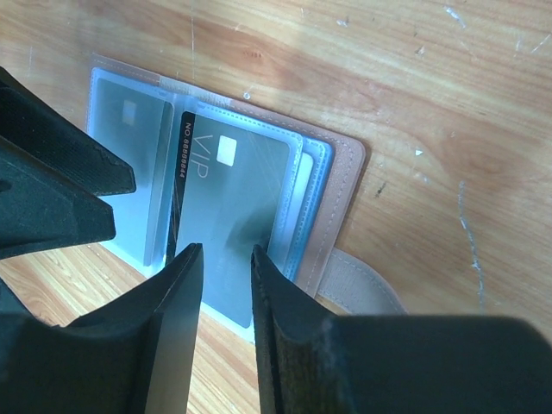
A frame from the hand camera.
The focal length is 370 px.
Which of the spot at column 267, row 49 and the spot at column 146, row 253 is the camera farther from?
Comparing the spot at column 146, row 253 and the spot at column 267, row 49, the more distant object is the spot at column 146, row 253.
quick q: the spot at column 140, row 47 farther from cam than the spot at column 455, row 275?
yep
How far from the camera would you say the spot at column 446, row 173 is? Use meters.
The spot at column 446, row 173 sits 0.121 metres from the camera.
In terms of distance to the camera, which is greater: the spot at column 53, row 105 or the spot at column 24, row 131?
Of the spot at column 53, row 105 and the spot at column 24, row 131, the one sitting further away is the spot at column 53, row 105.
Based on this photo, what's the distance between the spot at column 146, row 253 and the spot at column 455, row 275? Use meters.
The Euclidean distance from the spot at column 146, row 253 to the spot at column 455, row 275 measures 0.139 metres.
